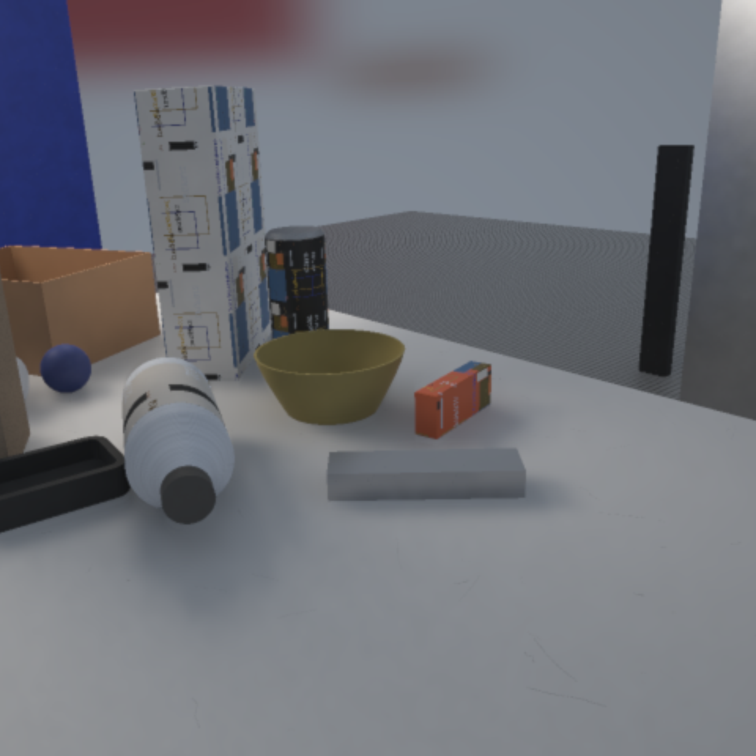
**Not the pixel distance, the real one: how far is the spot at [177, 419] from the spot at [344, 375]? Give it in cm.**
15

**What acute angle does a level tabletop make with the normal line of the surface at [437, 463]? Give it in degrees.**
89

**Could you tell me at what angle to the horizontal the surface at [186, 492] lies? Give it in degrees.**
90

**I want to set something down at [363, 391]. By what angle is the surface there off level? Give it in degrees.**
65

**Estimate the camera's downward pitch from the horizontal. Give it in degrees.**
19

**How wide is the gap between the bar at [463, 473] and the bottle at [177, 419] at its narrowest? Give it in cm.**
6

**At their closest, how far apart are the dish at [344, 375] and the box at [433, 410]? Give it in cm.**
3

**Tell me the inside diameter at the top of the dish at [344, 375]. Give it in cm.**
12

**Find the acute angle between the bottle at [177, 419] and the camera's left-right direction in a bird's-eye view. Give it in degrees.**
71

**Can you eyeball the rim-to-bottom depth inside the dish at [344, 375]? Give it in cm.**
4

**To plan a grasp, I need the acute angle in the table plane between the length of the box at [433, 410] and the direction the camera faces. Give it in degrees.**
35

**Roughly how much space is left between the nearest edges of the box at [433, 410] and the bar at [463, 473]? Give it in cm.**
6

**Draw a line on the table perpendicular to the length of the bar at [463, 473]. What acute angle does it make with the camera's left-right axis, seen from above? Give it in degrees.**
90

